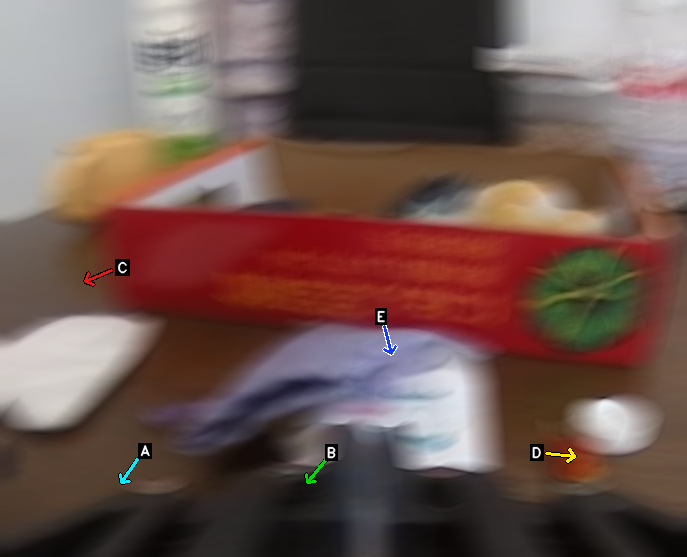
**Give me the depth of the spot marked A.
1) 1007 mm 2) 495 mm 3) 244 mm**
3)

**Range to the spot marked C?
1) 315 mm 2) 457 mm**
2)

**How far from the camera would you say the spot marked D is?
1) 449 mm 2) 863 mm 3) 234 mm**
3)

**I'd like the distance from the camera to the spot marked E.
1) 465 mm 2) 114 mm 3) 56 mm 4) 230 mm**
4)

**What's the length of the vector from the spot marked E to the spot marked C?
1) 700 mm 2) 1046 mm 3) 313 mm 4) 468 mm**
3)

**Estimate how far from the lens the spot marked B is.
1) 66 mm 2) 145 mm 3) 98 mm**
3)

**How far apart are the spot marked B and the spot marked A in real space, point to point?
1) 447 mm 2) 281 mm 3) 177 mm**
3)

